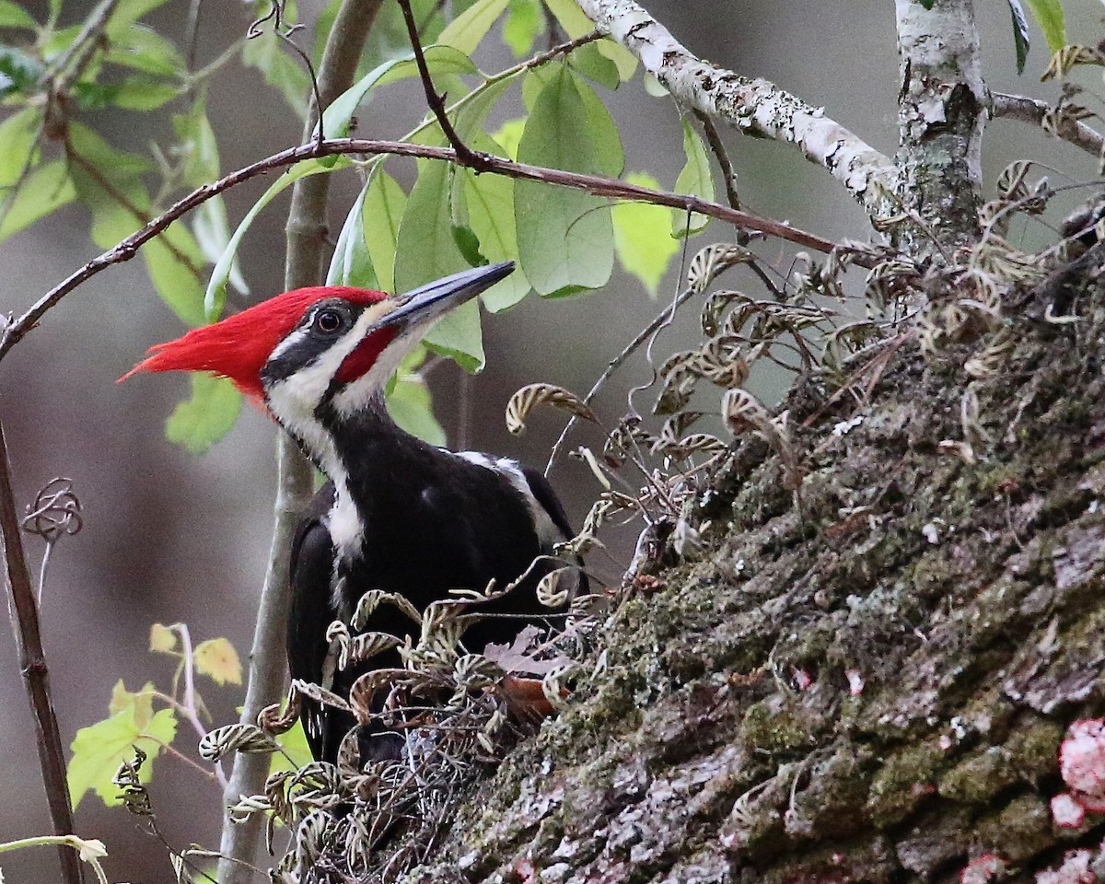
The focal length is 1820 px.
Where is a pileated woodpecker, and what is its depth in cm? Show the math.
Position in the image: (377, 474)
Endpoints: (302, 288), (394, 752)
Size in pixels = √((394 − 302)² + (752 − 288)²) = 473 px
True size ≈ 17.5 cm
Depth = focal length × true size ÷ size in pixels = 1820 × 17.5 ÷ 473 = 67.3 cm
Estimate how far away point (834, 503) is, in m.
0.440
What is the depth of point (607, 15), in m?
0.596
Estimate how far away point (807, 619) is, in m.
0.433
